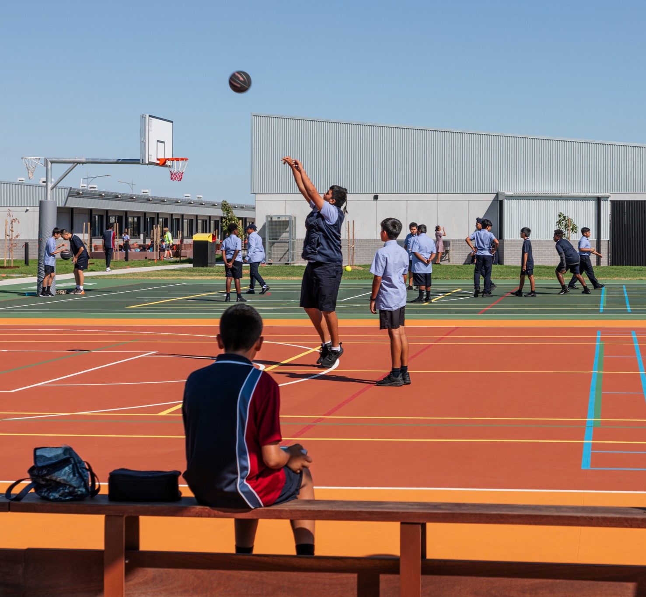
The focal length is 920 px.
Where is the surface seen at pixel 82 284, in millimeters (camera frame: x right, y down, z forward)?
(-7282, -410, 27938)

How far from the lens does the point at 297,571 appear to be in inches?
151

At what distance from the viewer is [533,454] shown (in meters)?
7.27

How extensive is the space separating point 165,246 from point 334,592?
2258 inches

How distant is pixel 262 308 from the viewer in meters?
22.7

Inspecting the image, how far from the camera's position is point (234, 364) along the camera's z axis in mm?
4172

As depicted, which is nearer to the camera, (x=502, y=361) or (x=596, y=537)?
(x=596, y=537)

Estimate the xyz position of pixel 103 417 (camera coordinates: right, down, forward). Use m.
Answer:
(-2.14, 1.17, 9.02)

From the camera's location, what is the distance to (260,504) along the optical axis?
13.2ft

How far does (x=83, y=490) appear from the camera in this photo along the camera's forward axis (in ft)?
13.2

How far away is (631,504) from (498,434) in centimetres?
223

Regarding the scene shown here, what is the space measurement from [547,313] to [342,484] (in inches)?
606

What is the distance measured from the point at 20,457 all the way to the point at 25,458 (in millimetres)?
52

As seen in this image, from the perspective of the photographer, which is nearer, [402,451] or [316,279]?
[402,451]

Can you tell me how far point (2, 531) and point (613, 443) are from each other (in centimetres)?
485

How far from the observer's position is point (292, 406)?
954 centimetres

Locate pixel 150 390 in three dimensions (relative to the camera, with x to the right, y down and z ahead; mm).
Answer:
(-1987, 1064, 10641)

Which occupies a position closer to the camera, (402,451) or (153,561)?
(153,561)

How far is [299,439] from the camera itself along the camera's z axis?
7941mm

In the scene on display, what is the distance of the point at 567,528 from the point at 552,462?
1.63m

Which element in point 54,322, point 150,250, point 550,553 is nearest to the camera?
point 550,553

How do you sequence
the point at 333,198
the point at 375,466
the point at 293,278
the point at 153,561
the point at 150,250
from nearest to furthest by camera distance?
the point at 153,561
the point at 375,466
the point at 333,198
the point at 293,278
the point at 150,250

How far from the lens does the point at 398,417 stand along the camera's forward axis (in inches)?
351
